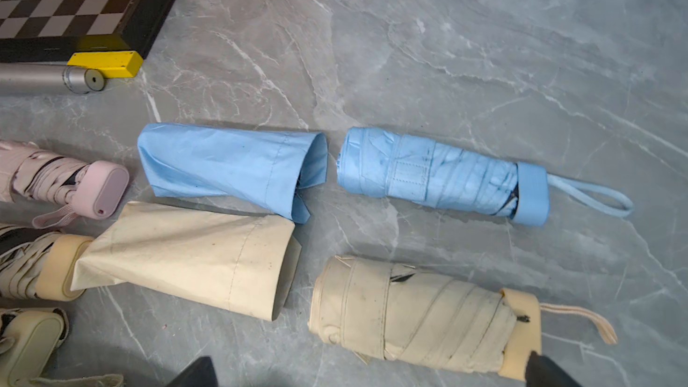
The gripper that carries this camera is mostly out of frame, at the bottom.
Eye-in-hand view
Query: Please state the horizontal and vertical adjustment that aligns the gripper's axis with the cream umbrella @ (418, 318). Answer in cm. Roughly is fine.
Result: 3 centimetres right, then 7 centimetres down
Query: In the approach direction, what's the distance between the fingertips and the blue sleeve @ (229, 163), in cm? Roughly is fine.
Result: roughly 20 centimetres
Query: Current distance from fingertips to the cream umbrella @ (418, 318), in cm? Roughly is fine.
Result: roughly 12 centimetres
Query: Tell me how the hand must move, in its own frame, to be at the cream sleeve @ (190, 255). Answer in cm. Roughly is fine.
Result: 15 centimetres left, then 6 centimetres down, then 14 centimetres forward
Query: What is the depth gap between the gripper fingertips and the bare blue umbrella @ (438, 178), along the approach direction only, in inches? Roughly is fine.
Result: roughly 7 inches
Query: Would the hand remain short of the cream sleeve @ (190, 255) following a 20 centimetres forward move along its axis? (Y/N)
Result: N
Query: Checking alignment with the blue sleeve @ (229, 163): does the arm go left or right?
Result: left
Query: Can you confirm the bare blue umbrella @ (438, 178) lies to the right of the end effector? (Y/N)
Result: Y
